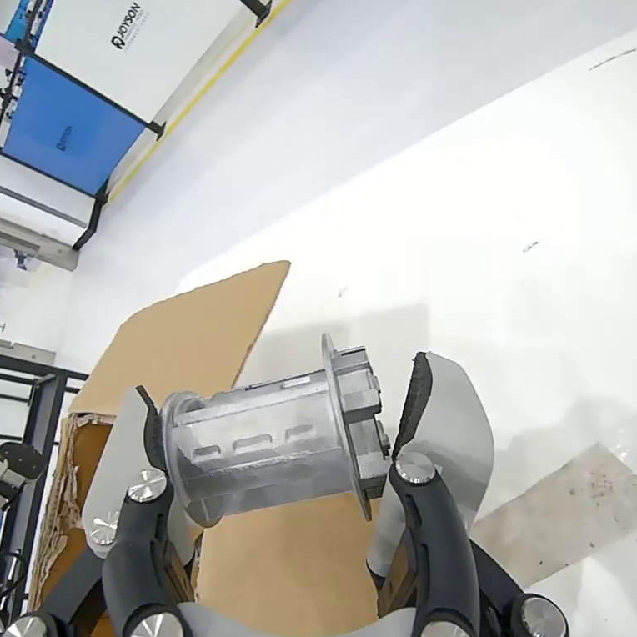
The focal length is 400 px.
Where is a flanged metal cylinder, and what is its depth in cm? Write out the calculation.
Position in the image: (273, 453)
Edge pixels: (164, 453), (377, 417)
Span in pixels = √((377 - 164)² + (453 - 417)²) = 216 px
Actual span ≈ 5.9 cm
Depth = focal length · actual span / span in pixels = 400 · 5.9 / 216 = 10.9 cm
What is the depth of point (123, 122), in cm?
333.1
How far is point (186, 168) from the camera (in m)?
2.793
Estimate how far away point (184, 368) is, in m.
0.280
